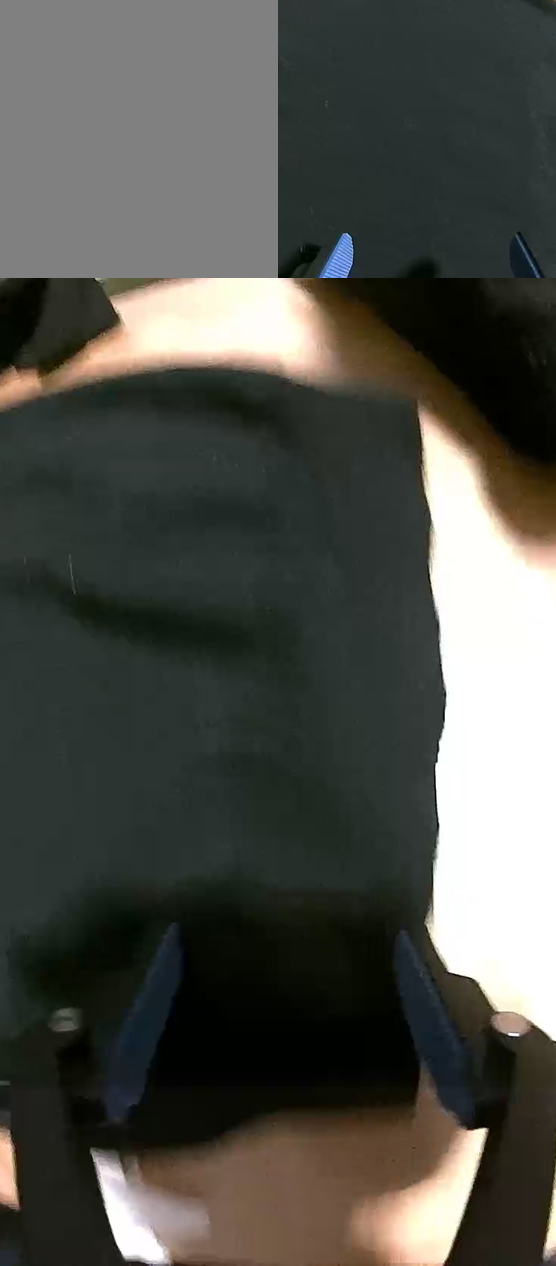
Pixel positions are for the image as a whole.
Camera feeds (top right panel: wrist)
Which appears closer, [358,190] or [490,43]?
[358,190]

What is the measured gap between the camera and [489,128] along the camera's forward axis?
171 mm

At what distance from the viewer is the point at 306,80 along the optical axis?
0.16m

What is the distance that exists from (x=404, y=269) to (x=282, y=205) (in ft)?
0.23

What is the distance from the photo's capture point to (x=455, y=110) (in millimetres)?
170

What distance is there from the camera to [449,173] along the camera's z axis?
15.7 centimetres

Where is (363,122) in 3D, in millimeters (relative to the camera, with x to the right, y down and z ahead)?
(-29, -9, 156)

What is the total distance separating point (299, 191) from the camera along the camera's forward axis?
0.14 m

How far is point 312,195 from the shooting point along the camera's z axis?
13.7 cm

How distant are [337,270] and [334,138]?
0.244ft

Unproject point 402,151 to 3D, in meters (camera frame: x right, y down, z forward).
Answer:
(-0.008, 0.006, 0.155)

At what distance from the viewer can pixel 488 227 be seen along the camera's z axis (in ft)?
0.50

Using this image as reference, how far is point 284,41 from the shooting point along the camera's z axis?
0.517ft

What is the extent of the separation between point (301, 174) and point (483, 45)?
0.14m

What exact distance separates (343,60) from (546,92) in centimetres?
14.1
